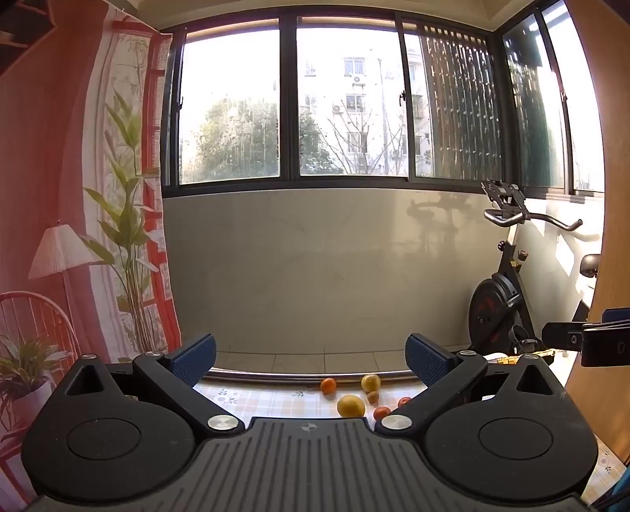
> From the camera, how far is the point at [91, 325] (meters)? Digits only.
0.67
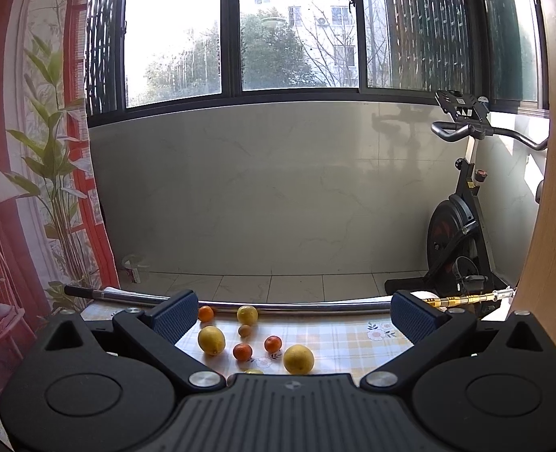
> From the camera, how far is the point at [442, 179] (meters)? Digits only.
1.47
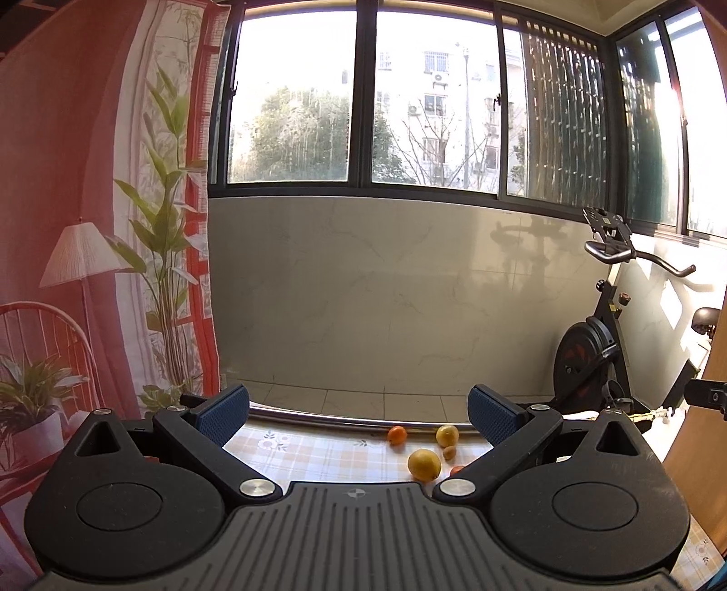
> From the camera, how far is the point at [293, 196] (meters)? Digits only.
1.51
